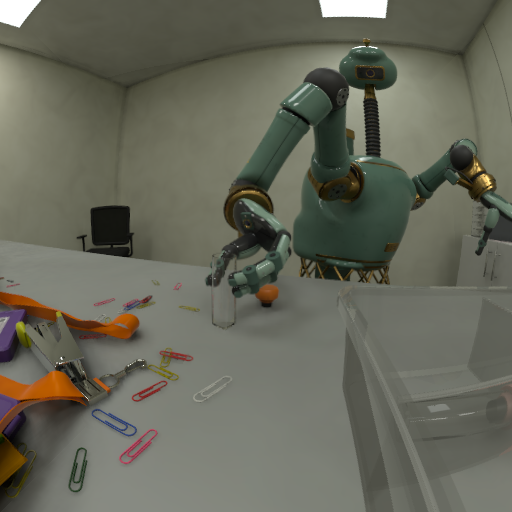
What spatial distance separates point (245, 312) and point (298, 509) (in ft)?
0.707

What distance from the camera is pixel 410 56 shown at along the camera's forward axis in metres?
1.611

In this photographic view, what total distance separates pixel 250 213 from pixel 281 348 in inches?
5.87

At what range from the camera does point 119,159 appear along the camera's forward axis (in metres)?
2.913

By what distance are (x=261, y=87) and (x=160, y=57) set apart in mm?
1279

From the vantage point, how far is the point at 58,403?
4.02 inches

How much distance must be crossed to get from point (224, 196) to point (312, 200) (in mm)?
1941

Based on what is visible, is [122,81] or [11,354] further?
[122,81]

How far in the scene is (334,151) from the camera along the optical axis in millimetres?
416

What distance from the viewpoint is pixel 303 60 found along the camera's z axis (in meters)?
1.982

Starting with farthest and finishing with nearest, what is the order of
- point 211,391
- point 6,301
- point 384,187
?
point 384,187 → point 6,301 → point 211,391

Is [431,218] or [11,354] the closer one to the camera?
[11,354]

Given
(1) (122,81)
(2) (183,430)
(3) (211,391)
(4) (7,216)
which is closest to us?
(2) (183,430)

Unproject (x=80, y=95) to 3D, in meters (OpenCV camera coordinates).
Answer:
(-2.098, -1.918, 2.083)

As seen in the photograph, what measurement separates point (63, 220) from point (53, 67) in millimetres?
1821

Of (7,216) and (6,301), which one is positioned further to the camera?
(7,216)

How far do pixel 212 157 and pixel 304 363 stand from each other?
258.9 centimetres

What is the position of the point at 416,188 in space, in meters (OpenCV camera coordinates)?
(0.485, -0.204, 0.641)

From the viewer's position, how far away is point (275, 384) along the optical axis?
15.1cm

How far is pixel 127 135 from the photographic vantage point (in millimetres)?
2815

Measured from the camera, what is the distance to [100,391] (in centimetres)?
11.8

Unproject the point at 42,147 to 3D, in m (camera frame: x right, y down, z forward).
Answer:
(-2.250, -1.143, 1.824)

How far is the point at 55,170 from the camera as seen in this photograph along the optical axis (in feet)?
6.725
